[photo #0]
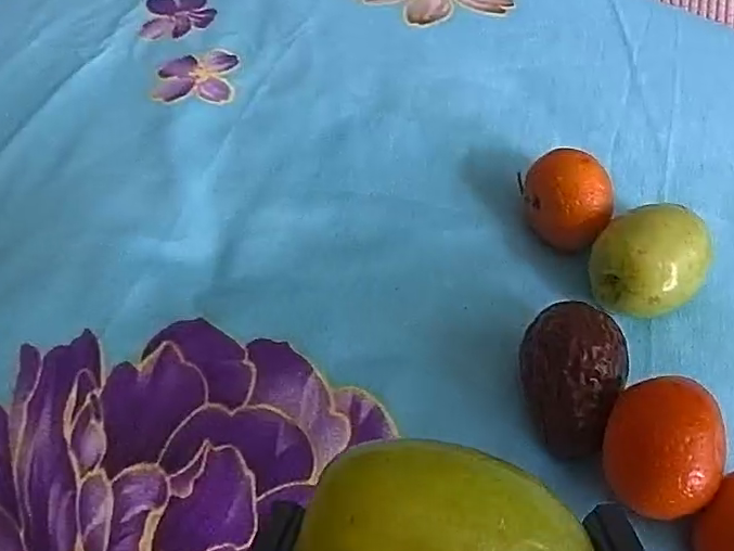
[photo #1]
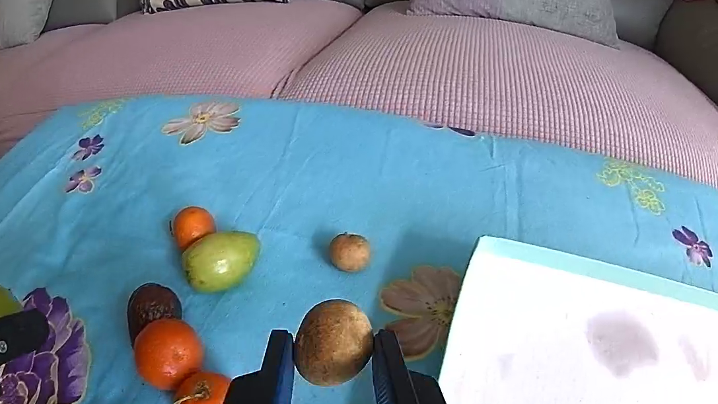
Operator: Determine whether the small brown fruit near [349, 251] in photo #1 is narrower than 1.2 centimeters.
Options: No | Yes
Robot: No
